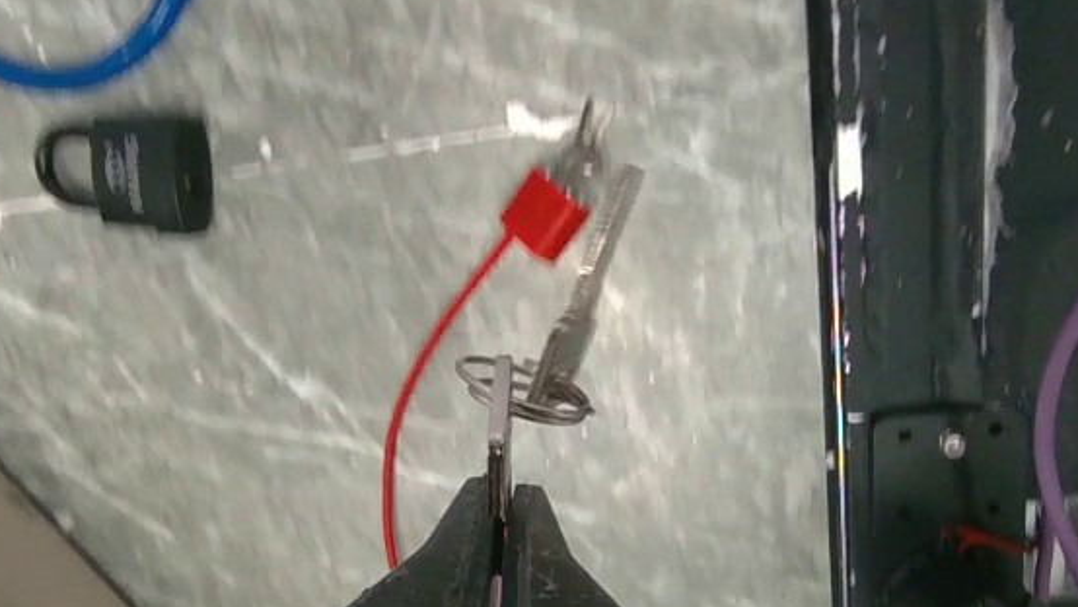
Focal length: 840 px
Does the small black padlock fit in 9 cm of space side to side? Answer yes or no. Yes
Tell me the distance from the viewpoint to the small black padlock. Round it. Roughly 39 cm
